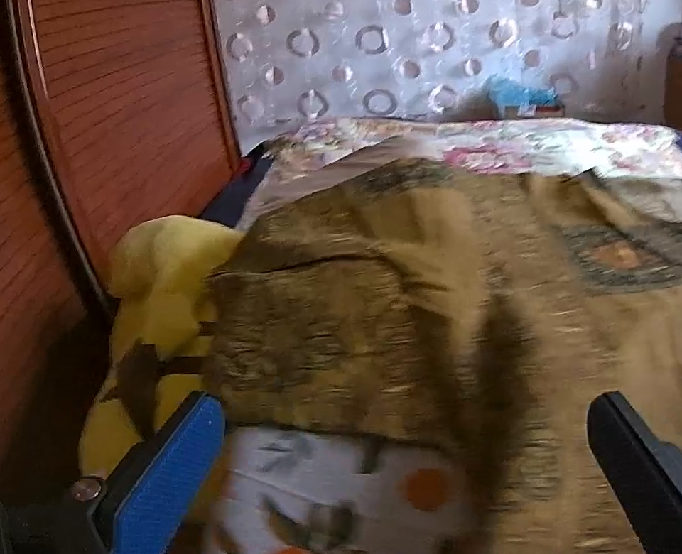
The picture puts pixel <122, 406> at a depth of thirty-two centimetres.
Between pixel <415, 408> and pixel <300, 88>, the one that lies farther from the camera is pixel <300, 88>.
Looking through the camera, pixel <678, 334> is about nineteen centimetres away.
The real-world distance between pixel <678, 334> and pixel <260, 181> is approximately one hundred centimetres.
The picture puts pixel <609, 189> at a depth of thirty-three centimetres.
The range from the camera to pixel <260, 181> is one hundred seven centimetres.
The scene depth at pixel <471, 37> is one hundred seventy-two centimetres.
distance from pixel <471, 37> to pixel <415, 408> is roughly one hundred ninety-eight centimetres
